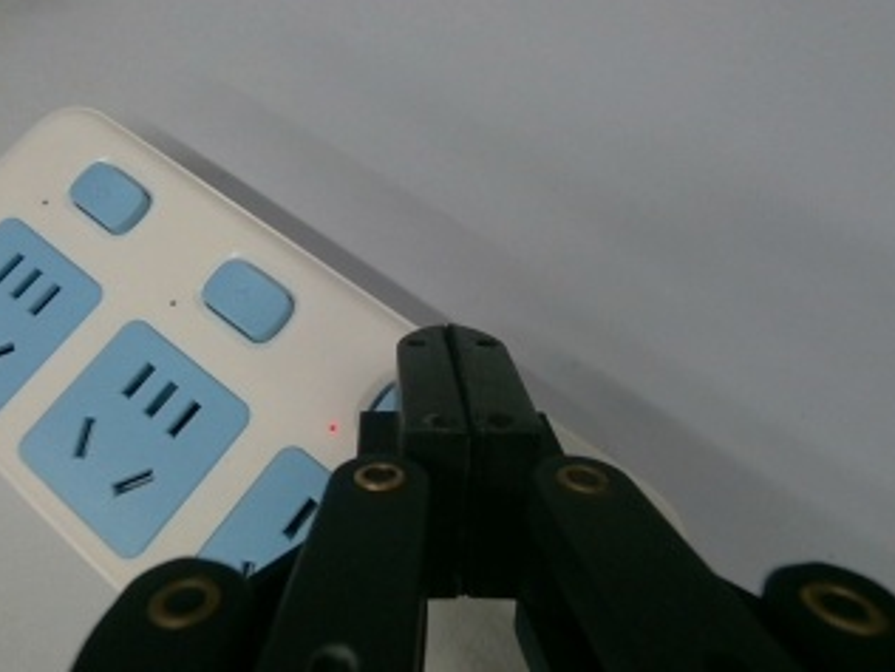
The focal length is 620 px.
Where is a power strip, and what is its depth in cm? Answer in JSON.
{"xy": [143, 350], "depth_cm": 12.0}
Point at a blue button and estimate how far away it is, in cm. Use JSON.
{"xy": [109, 197], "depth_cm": 13.2}
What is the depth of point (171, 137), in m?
0.17
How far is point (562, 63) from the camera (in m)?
0.17
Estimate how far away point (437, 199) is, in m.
0.16
